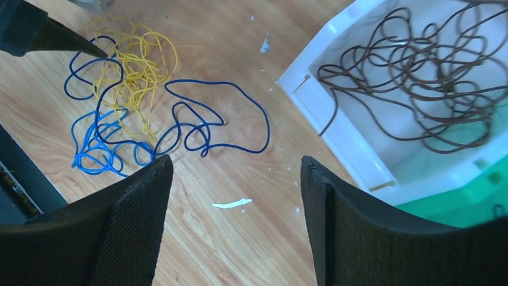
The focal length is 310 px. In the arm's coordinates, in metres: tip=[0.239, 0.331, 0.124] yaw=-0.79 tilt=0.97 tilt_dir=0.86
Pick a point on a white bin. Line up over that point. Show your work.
White bin: pixel (404, 173)
Going straight down, the gripper lands at: (257, 160)
Gap right in the image: about 0.108 m
Gap up in the image: about -0.009 m
Image right, in the arm's axes = (cos(yaw), sin(yaw)) = (cos(-0.79), sin(-0.79)) = (0.704, -0.710)
Image up, in the arm's axes = (-sin(yaw), cos(yaw)) = (0.710, 0.704)
Move = gap right * image right + gap up * image up = 0.108 * (0.704, -0.710) + (-0.009) * (0.710, 0.704) = (0.070, -0.083) m
Target = tip + move = (0.239, 0.331) + (0.070, -0.083) = (0.309, 0.248) m
Distance to move = sqrt(0.070^2 + (-0.083)^2) = 0.109 m
Lined up before the move (within 0.02 m)? 0.109 >= 0.02, so no
